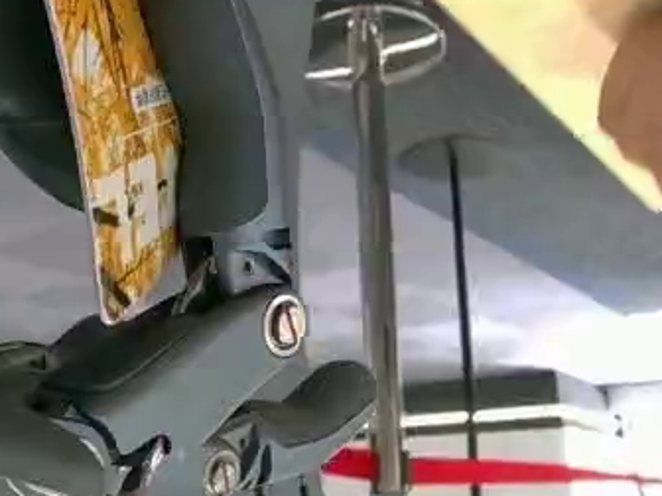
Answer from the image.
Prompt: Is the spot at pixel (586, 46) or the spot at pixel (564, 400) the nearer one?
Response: the spot at pixel (586, 46)

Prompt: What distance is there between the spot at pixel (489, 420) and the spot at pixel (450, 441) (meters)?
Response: roughly 0.28 metres

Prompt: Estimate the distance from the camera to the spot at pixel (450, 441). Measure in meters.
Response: roughly 5.36 metres

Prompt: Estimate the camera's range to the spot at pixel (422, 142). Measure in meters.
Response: roughly 2.26 metres

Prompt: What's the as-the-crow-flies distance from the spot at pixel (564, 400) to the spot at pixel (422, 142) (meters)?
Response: roughly 3.37 metres

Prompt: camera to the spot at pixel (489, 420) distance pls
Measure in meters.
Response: roughly 5.26 metres

